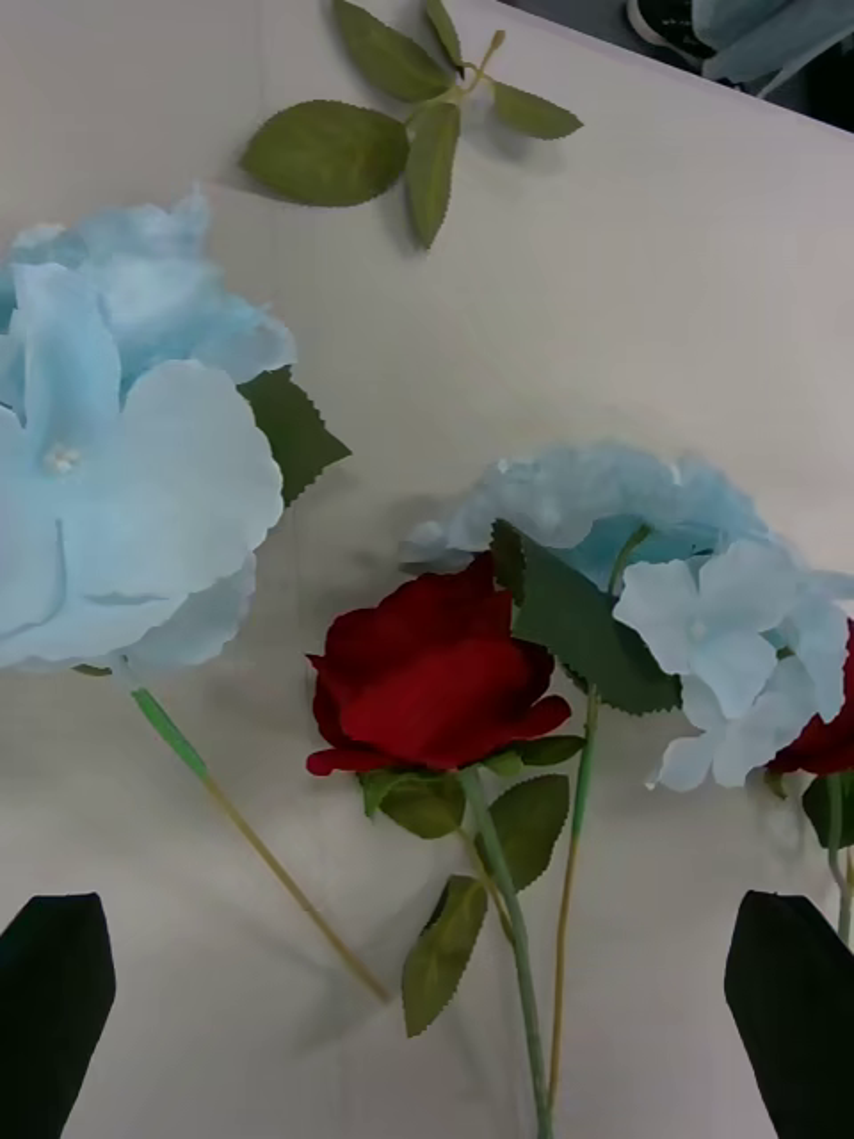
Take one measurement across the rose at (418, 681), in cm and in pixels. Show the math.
True span ≈ 5.9 cm
Edge pixels: (389, 597), (450, 770)
Apparent span = √((450 − 389)² + (770 − 597)²) = 183 px
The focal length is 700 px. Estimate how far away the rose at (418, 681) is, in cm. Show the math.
Depth = focal length × true span ÷ apparent span = 700 × 5.9 ÷ 183 = 22.6 cm
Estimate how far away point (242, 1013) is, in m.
0.242
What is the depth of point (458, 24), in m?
0.317
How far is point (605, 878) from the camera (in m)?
0.318
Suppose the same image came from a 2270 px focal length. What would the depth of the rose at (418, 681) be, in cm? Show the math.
Depth = focal length × true span ÷ apparent span = 2270 × 5.9 ÷ 183 = 73.2 cm
